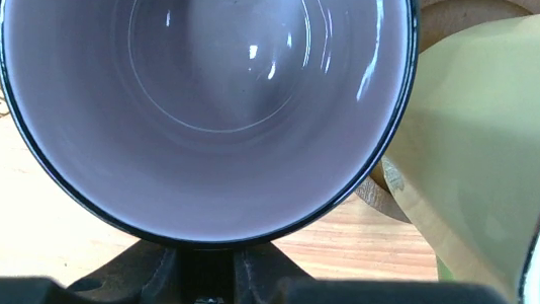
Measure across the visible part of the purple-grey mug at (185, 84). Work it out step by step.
Physical span: about 8.4 cm
Endpoints: (2, 84), (411, 84)
Span in the image = 411 - 2 = 409 px
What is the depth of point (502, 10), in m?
0.156
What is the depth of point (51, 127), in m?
0.087
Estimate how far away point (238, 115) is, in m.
0.135
